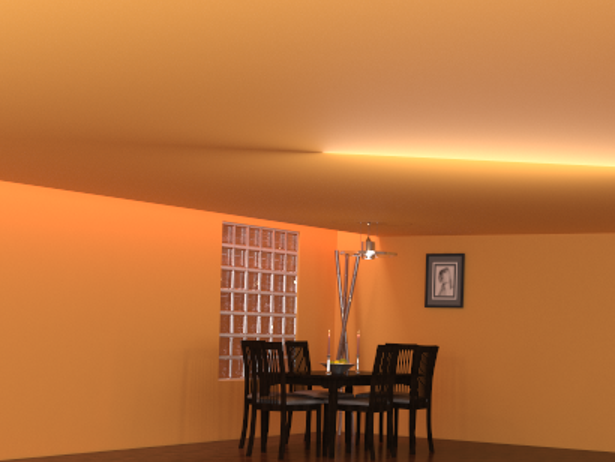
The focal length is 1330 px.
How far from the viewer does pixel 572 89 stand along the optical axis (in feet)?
14.6

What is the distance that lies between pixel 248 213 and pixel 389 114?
15.2 feet

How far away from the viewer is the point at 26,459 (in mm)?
8514

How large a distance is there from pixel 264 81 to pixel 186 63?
351mm

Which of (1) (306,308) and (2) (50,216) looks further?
(1) (306,308)

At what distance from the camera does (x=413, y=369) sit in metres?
9.65

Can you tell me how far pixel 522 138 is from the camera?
5.60 metres

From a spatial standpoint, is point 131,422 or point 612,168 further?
point 131,422

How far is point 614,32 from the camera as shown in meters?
3.63

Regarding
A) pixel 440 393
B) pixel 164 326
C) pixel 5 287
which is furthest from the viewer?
pixel 440 393

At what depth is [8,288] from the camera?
855cm

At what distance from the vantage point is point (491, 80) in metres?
4.36

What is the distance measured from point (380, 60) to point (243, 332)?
6.72 meters

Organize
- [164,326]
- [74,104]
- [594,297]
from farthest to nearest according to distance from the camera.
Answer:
[594,297] → [164,326] → [74,104]

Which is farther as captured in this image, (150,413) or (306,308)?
(306,308)

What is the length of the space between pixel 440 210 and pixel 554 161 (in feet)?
8.91

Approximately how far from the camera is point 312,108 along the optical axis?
5.03 meters

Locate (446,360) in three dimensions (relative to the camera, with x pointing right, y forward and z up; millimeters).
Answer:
(1168, 11120, -1091)

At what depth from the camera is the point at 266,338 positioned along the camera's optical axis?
35.8 ft

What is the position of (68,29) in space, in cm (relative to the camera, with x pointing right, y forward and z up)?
(-67, 383, 56)

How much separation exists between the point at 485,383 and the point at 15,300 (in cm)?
415

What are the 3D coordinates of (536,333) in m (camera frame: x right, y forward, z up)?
(1.85, 10.69, -0.83)

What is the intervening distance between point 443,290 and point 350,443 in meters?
2.08
